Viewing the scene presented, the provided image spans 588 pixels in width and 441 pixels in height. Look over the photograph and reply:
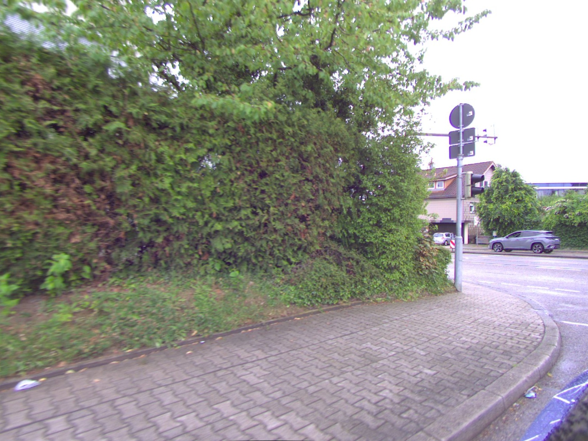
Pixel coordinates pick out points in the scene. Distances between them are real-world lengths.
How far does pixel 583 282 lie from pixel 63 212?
13.5m

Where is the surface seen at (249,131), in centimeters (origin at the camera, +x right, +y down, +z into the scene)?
(-59, -113, 478)

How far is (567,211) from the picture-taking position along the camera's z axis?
105 feet

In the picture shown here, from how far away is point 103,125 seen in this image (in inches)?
148

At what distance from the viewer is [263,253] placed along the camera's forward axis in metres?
5.23

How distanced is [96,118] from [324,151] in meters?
3.40

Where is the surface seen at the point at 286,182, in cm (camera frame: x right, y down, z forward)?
(-11, -51, 509)

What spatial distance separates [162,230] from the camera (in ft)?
14.5

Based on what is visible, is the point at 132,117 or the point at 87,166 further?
the point at 132,117

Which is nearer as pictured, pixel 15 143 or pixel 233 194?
pixel 15 143

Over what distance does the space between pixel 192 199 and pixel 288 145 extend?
1543 mm

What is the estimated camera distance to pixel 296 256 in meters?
5.61

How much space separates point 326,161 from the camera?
19.5 ft

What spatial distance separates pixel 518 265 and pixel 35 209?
60.1 ft

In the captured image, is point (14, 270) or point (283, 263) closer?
point (14, 270)

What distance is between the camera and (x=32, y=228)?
131 inches

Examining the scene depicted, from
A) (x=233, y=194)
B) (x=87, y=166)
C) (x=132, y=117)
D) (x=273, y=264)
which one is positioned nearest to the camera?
(x=87, y=166)

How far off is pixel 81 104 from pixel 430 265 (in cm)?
715

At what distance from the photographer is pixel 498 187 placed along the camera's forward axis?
119ft

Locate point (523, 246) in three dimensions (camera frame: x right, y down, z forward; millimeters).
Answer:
(16857, 1801, 27986)

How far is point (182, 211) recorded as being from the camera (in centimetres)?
451

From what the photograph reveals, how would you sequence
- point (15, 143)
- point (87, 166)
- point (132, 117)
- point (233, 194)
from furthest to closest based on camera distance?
point (233, 194) → point (132, 117) → point (87, 166) → point (15, 143)

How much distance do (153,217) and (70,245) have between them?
958 millimetres
